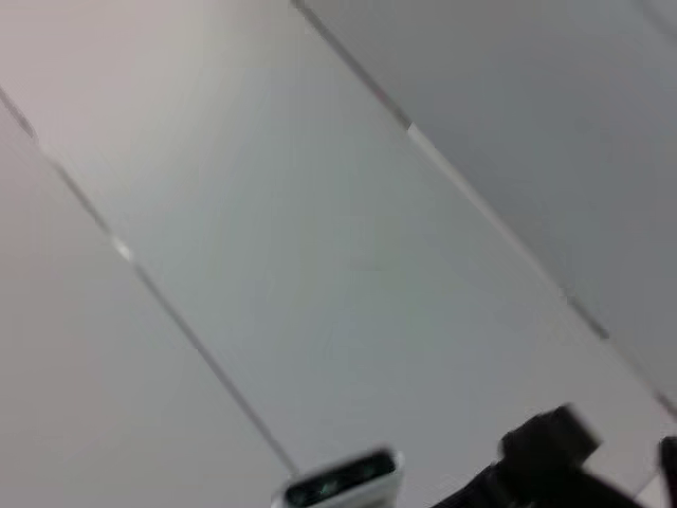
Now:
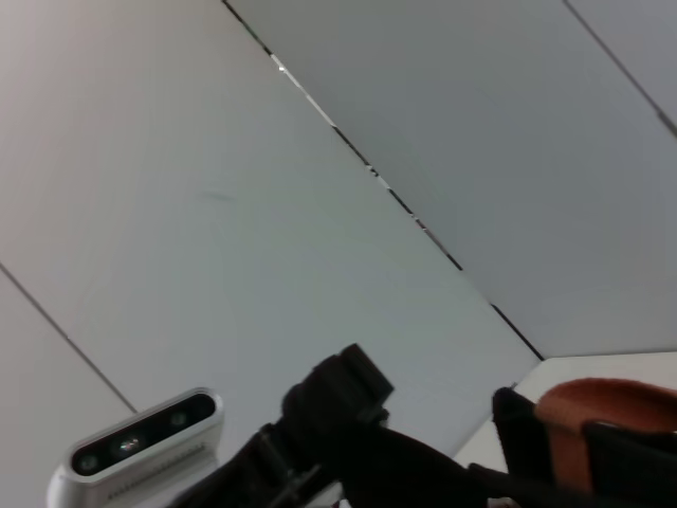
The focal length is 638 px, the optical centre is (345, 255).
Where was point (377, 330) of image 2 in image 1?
[529, 394]
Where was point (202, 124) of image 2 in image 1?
[362, 196]
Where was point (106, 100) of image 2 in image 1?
[281, 177]
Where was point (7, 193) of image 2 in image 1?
[199, 258]
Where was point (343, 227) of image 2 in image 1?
[493, 290]
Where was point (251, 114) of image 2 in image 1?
[406, 186]
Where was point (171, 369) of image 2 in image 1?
[332, 421]
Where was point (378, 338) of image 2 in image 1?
[530, 401]
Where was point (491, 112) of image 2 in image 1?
[650, 177]
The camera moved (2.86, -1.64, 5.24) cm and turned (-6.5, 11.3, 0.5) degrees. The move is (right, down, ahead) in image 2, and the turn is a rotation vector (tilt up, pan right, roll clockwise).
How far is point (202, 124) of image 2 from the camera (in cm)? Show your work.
Match in image 1: (362, 196)
Lens distortion: small
With the camera's turn undone = (362, 196) rotated by (6.5, -11.3, -0.5) degrees = (233, 121)
Shift in x = 233 − 202 = 31 px
Pixels from centre = 233 − 345 = -112 px
Depth = (focal length × move right − pixels from centre × move ahead) / shift = (638 × 2.86 − (-112) × 5.24) / 31 = (1824.68 − (-586.88)) / 31 = 2411.56 / 31 = 77.8 cm
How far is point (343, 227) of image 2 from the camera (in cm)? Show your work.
Match in image 1: (493, 290)
Lens distortion: small
With the camera's turn undone = (493, 290) rotated by (6.5, -11.3, -0.5) degrees = (364, 217)
Shift in x = 364 − 343 = 21 px
Pixels from centre = 364 − 345 = 19 px
Depth = (focal length × move right − pixels from centre × move ahead) / shift = (638 × 2.86 − 19 × 5.24) / 21 = (1824.68 − 99.56) / 21 = 1725.12 / 21 = 82.1 cm
